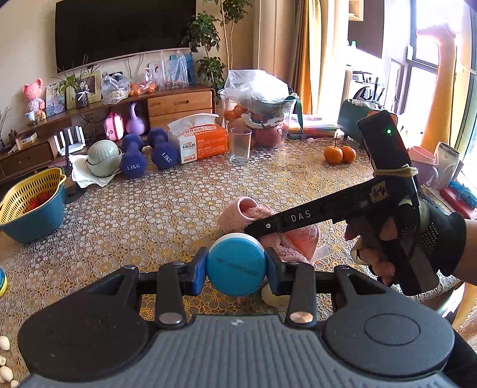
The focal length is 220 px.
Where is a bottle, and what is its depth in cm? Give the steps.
Position in the image: (235, 266)
Edge pixels: (236, 232), (236, 297)
Size in pixels = 297 - 232 = 65 px
Physical size ≈ 3.8 cm
Depth = focal length × physical size / size in pixels = 220 × 3.8 / 65 = 12.9 cm
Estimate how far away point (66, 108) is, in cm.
136.2
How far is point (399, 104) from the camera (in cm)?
215.6
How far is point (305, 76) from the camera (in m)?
1.435
